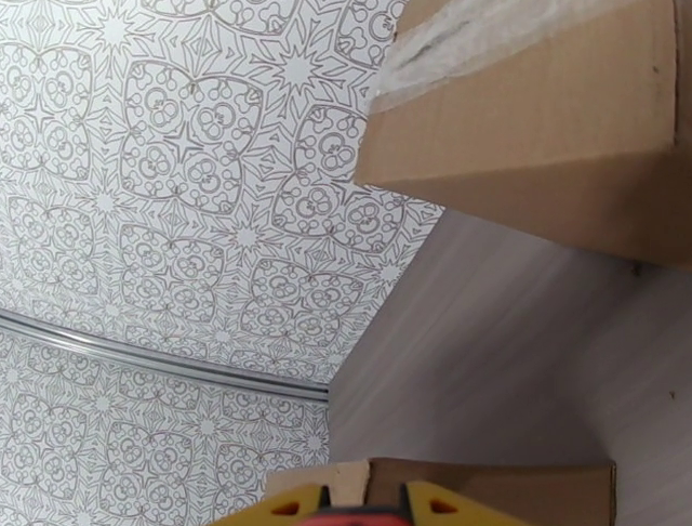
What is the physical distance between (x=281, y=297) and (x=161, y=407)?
33.0cm

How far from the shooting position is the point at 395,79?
0.241 meters

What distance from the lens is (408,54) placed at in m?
0.228

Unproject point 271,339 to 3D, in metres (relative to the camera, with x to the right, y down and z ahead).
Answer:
(-0.128, 0.130, 0.767)

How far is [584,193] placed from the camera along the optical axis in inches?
4.97

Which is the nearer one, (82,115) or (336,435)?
(82,115)

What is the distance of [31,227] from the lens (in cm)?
57.2

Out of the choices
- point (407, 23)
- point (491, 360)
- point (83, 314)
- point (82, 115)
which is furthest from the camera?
point (83, 314)

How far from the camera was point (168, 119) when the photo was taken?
467 mm

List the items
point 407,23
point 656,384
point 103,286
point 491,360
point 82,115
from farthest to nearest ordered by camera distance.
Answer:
1. point 103,286
2. point 82,115
3. point 491,360
4. point 407,23
5. point 656,384

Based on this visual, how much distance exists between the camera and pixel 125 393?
29.22 inches

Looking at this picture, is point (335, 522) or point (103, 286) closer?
point (335, 522)

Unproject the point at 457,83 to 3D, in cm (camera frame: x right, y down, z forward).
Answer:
(4.2, -6.9, 16.1)

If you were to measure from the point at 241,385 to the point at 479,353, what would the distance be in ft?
1.850

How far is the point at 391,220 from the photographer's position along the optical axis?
1.879 ft

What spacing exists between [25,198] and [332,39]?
496 mm

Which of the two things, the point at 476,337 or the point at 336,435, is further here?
the point at 336,435

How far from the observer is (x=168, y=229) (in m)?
0.587

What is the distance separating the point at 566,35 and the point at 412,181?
107mm

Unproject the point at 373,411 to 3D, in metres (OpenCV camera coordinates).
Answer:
(0.036, 0.203, 0.599)

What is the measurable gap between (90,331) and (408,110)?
2.575ft

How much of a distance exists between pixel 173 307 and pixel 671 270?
2.261 ft

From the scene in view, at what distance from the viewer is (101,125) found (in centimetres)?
46.5
